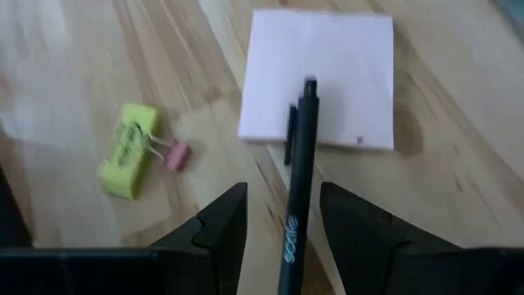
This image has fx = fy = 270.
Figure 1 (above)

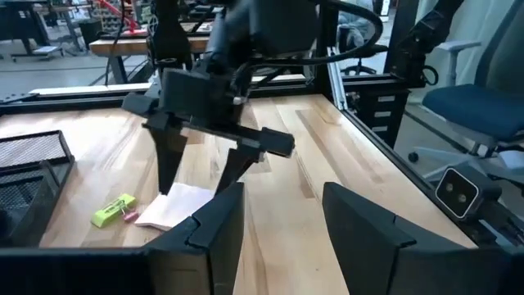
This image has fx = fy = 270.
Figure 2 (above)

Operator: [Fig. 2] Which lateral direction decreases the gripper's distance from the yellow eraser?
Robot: Left.
